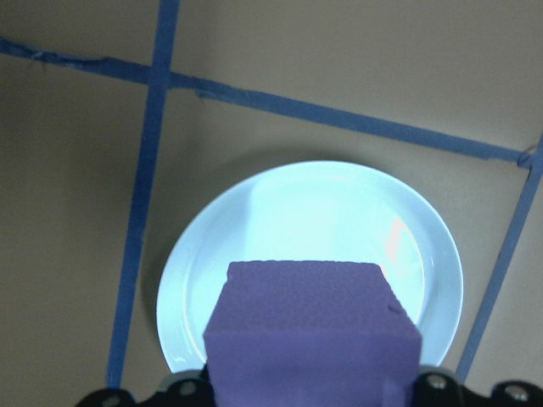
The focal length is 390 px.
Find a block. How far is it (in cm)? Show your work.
Position in the image: (302, 334)
Edges: (204, 334), (419, 334)
Size in pixels = 419 − 204 = 215 px
True size ≈ 6.1 cm
Distance from the camera = focal length × true size / size in pixels = 390 × 6.1 / 215 = 11.1 cm
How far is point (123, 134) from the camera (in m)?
0.22
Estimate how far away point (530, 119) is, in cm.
24.8
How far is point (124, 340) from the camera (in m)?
0.25
